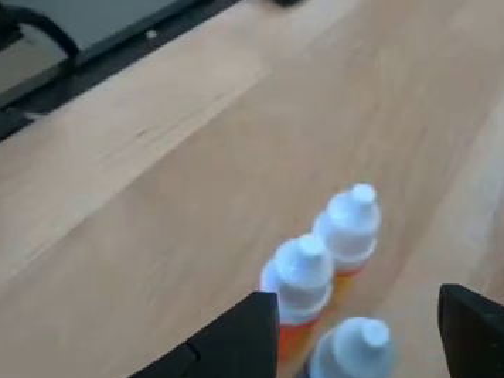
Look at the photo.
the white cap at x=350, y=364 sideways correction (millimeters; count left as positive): 3
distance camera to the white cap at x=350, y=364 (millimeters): 95
